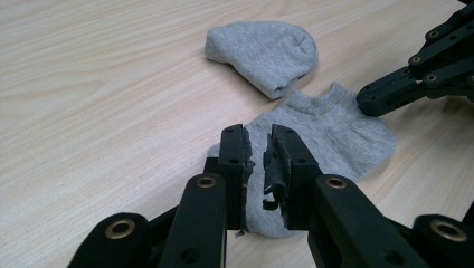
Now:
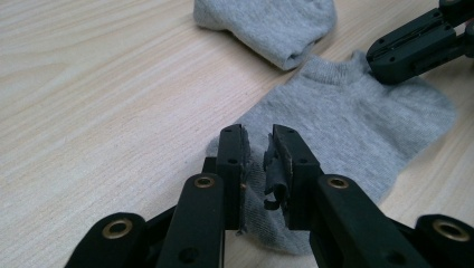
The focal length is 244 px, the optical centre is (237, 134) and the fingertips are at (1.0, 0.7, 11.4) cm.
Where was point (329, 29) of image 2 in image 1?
[310, 69]
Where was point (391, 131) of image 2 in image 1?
[349, 154]
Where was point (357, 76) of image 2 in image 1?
[329, 108]
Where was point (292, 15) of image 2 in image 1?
[282, 55]
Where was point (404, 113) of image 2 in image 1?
[358, 141]
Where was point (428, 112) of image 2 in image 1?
[377, 141]
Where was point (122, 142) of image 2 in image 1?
[144, 144]
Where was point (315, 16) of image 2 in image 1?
[300, 58]
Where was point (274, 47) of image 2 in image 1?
[265, 81]
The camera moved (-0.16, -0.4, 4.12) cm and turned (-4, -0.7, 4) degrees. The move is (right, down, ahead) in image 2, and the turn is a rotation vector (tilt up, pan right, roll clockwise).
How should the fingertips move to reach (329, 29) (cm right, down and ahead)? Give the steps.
Match in image 1: (310, 69)
Lens distortion: small
Without the rotation = (310, 69) rotated by (4, 0.7, -4) degrees = (309, 45)
Disparity in x = 309 - 329 = -20 px
Pixels from centre = 309 - 237 = 72 px
Depth = (focal length * move right - pixels from centre * move ahead) / disparity = (244 * (-0.16) - 72 * 4.12) / (-20) = (-39.04 - 296.64) / (-20) = -335.68 / (-20) = 16.8 cm
Right of the camera = (x - centre x) * depth / focal length = (329 - 237) * 16.8 / 244 = 6.3 cm
Down from the camera = (y - centre y) * depth / focal length = (29 - 134) * 16.8 / 244 = -7.2 cm
Offset = (right, down, depth) - fingertips = (6.3, -7.2, 16.8) - (1.0, 0.7, 11.4) = (5.3, -7.9, 5.4) cm
Between the fingers? no
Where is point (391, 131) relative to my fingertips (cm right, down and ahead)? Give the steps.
Match in image 1: (349, 154)
Lens distortion: small
Without the rotation = (349, 154) rotated by (4, 0.7, -4) degrees = (353, 129)
Disparity in x = 353 - 391 = -38 px
Pixels from centre = 353 - 237 = 116 px
Depth = (focal length * move right - pixels from centre * move ahead) / disparity = (244 * (-0.16) - 116 * 4.12) / (-38) = (-39.04 - 477.92) / (-38) = -516.96 / (-38) = 13.6 cm
Right of the camera = (x - centre x) * depth / focal length = (391 - 237) * 13.6 / 244 = 8.6 cm
Down from the camera = (y - centre y) * depth / focal length = (131 - 134) * 13.6 / 244 = -0.2 cm
Offset = (right, down, depth) - fingertips = (8.6, -0.2, 13.6) - (1.0, 0.7, 11.4) = (7.6, -0.9, 2.2) cm
Between the fingers? no
